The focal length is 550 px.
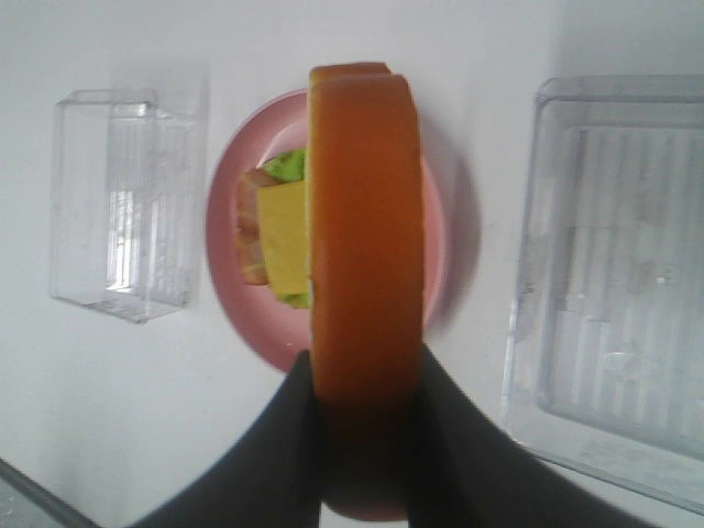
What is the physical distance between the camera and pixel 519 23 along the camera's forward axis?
0.336 metres

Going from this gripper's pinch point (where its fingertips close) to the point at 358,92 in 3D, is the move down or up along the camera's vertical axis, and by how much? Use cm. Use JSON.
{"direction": "up", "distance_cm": 5.6}

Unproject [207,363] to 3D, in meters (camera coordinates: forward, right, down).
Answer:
(0.482, -0.126, 0.104)

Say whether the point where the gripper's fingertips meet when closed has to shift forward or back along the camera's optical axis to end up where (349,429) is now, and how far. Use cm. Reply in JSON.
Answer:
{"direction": "back", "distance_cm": 2.7}

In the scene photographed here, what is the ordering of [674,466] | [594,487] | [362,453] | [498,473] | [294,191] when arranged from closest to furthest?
1. [498,473]
2. [362,453]
3. [674,466]
4. [594,487]
5. [294,191]

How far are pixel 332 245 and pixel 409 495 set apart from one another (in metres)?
0.049

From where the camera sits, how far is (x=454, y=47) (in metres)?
0.357

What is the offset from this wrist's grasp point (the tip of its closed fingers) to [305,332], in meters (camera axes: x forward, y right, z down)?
(0.293, -0.036, 0.036)

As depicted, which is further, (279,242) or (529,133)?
(279,242)

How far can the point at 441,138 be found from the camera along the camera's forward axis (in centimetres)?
36.3

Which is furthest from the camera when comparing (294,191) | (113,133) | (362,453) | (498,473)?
(113,133)

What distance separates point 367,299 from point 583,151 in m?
0.273

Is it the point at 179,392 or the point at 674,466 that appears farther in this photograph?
the point at 179,392

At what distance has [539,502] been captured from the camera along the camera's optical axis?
0.064 metres

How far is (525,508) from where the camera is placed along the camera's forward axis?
6.2cm

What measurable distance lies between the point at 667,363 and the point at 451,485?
10.99 inches

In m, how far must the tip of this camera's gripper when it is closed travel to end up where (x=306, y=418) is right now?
0.033

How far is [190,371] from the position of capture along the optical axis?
493 mm

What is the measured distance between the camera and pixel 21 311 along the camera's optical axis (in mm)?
639

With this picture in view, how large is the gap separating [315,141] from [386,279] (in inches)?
0.98

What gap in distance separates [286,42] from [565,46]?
0.685 ft

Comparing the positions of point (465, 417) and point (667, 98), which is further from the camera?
point (667, 98)

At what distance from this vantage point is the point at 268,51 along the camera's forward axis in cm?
43.8

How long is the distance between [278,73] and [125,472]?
0.410 metres

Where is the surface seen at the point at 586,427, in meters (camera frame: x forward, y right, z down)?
(0.319, 0.135, 0.105)

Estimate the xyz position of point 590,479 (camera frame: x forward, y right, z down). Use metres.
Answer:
(0.319, 0.137, 0.135)

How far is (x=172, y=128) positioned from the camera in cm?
49.6
